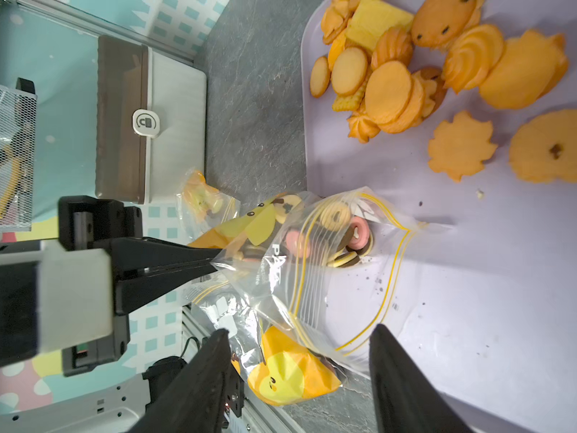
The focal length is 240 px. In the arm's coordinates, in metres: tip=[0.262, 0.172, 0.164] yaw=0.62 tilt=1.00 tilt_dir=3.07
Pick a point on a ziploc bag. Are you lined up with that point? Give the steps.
Ziploc bag: pixel (344, 244)
Going straight down, the gripper lands at: (443, 292)
Offset right in the image ≈ -0.063 m
Offset up in the image ≈ 0.034 m
Image right, in the arm's axes = (cos(yaw), sin(yaw)) = (cos(0.62), sin(0.62)) = (0.814, 0.581)
Image up, in the arm's axes = (-sin(yaw), cos(yaw)) = (-0.581, 0.814)
Move = offset right × image right + offset up × image up = -0.063 × (0.814, 0.581) + 0.034 × (-0.581, 0.814) = (-0.071, -0.009) m
Target = tip + move = (0.262, 0.172) + (-0.071, -0.009) = (0.191, 0.163) m
Distance to move = √((-0.071)² + (-0.009)²) = 0.072 m
Lined up (within 0.02 m)? 0.072 ≥ 0.02, so no
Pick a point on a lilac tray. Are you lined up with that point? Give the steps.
Lilac tray: pixel (527, 329)
Going straight down, the gripper lands at: (443, 292)
Offset right in the image ≈ 0.047 m
Offset up in the image ≈ -0.014 m
Image right, in the arm's axes = (cos(yaw), sin(yaw)) = (cos(0.62), sin(0.62)) = (0.814, 0.581)
Image up, in the arm's axes = (-sin(yaw), cos(yaw)) = (-0.581, 0.814)
Move = offset right × image right + offset up × image up = 0.047 × (0.814, 0.581) + (-0.014) × (-0.581, 0.814) = (0.046, 0.016) m
Target = tip + move = (0.262, 0.172) + (0.046, 0.016) = (0.308, 0.188) m
Distance to move = √(0.046² + 0.016²) = 0.049 m
Lined up (within 0.02 m)? 0.049 ≥ 0.02, so no
